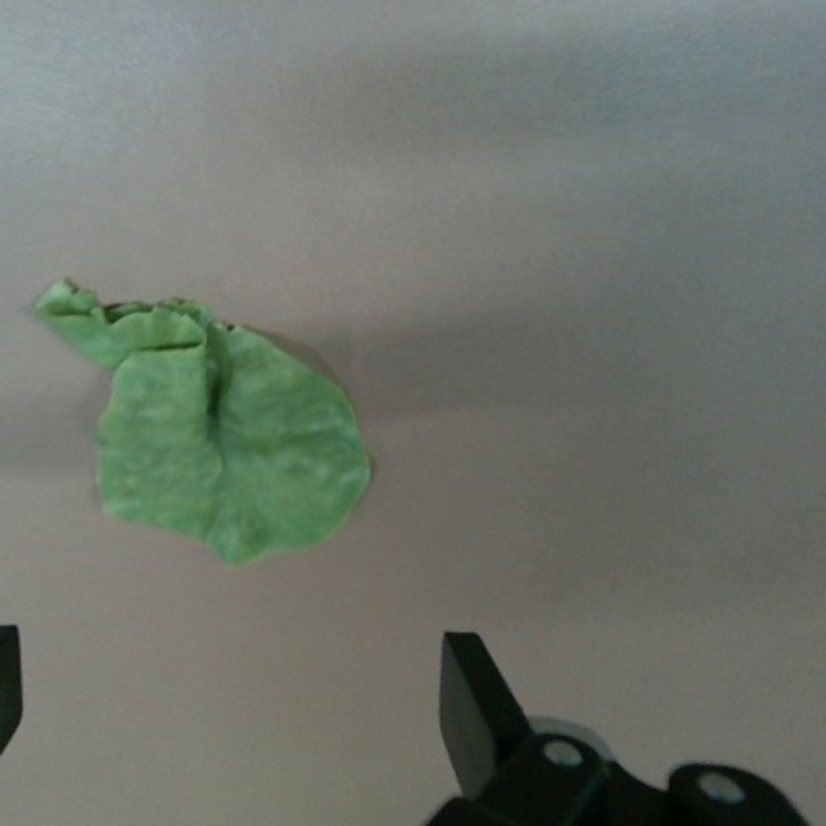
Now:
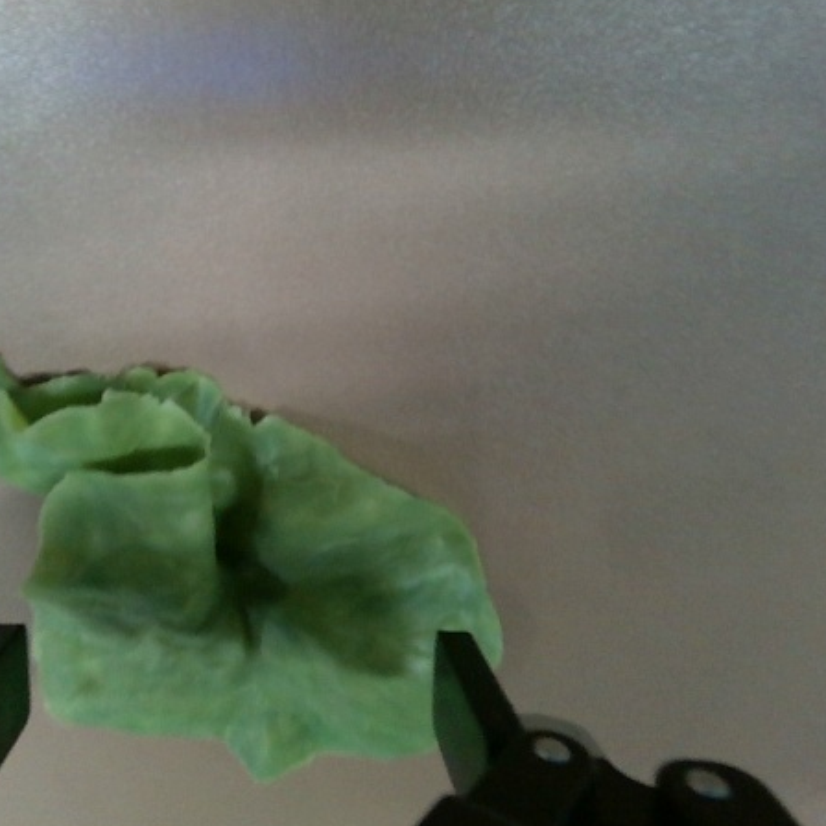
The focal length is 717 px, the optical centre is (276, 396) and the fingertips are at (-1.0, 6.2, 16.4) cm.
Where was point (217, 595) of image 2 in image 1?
[206, 431]
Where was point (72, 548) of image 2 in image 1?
[126, 401]
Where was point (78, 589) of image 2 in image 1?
[127, 428]
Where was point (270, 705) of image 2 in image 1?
[235, 509]
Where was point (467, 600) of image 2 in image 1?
[348, 441]
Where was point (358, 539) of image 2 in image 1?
[286, 397]
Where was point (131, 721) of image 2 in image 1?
[154, 516]
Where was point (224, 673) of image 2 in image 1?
[208, 483]
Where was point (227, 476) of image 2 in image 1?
[213, 362]
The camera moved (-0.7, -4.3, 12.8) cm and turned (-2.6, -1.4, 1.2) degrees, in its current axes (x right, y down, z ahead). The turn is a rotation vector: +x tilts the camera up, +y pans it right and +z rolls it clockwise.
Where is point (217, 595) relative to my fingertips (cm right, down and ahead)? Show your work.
In image 1: (206, 431)
Lens distortion: small
With the camera's turn undone = (206, 431) rotated by (2.6, 1.4, -1.2) degrees = (224, 400)
Parallax in y = 400 - 595 = -195 px
Pixels from centre = 400 - 396 = 4 px
Depth = (focal length * move down - pixels from centre * move ahead) / parallax = (717 * (-4.3) - 4 * 12.8) / (-195) = (-3083.1 - 51.2) / (-195) = -3134.3 / (-195) = 16.1 cm
Right of the camera = (x - centre x) * depth / focal length = (217 - 276) * 16.1 / 717 = -1.3 cm
Down from the camera = (y - centre y) * depth / focal length = (595 - 396) * 16.1 / 717 = 4.5 cm
Offset = (right, down, depth) - fingertips = (-1.3, 4.5, 16.1) - (-1.0, 6.2, 16.4) = (-0.3, -1.7, -0.3) cm
Is that point where the fingertips would close? maybe
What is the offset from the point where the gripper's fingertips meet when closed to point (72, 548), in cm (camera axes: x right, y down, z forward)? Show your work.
In image 1: (126, 401)
Lens distortion: small
With the camera's turn undone = (126, 401) rotated by (2.6, 1.4, -1.2) degrees = (144, 371)
Parallax in y = 371 - 548 = -177 px
Pixels from centre = 371 - 396 = -25 px
Depth = (focal length * move down - pixels from centre * move ahead) / parallax = (717 * (-4.3) - (-25) * 12.8) / (-177) = (-3083.1 - (-320)) / (-177) = -2763.1 / (-177) = 15.6 cm
Right of the camera = (x - centre x) * depth / focal length = (72 - 276) * 15.6 / 717 = -4.4 cm
Down from the camera = (y - centre y) * depth / focal length = (548 - 396) * 15.6 / 717 = 3.3 cm
Offset = (right, down, depth) - fingertips = (-4.4, 3.3, 15.6) - (-1.0, 6.2, 16.4) = (-3.4, -2.9, -0.8) cm
Is that point where the fingertips would close? no
